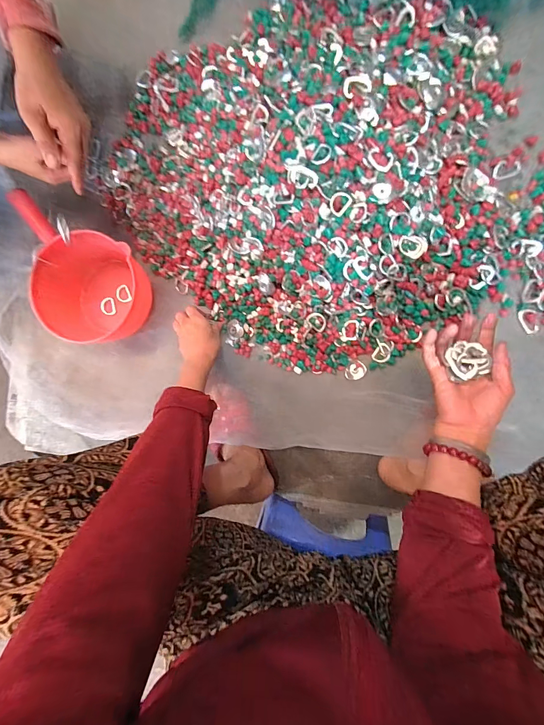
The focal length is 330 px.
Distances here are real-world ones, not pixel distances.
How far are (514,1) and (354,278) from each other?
48.2 cm

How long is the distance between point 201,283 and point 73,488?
15.60 inches

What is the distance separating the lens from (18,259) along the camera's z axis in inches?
25.19

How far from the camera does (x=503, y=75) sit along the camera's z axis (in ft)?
1.73

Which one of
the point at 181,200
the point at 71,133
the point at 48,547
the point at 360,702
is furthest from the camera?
the point at 181,200

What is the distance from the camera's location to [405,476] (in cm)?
49.0

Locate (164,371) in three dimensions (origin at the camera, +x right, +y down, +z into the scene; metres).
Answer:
(-0.203, 0.017, 0.619)

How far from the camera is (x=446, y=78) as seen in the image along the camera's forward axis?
1.671 feet

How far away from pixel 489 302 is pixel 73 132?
0.65 m

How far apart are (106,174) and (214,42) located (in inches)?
12.07

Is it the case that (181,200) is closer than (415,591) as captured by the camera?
No

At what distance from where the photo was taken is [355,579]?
0.40 meters

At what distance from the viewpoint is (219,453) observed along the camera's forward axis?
577 mm

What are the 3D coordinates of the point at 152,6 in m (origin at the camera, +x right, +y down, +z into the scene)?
(-0.224, -0.668, 0.617)

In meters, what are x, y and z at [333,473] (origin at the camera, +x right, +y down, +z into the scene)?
(0.110, 0.199, 0.591)

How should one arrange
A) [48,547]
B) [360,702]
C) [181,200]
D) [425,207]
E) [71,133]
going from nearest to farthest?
[360,702] < [48,547] < [71,133] < [425,207] < [181,200]

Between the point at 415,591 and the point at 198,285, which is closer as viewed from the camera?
the point at 415,591

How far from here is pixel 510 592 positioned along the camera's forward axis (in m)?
0.29

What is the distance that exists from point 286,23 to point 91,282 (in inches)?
22.76

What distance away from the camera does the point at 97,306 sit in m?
0.64

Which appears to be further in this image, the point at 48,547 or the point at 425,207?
the point at 425,207

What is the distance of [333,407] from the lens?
0.55 meters

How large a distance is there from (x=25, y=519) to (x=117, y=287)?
479mm
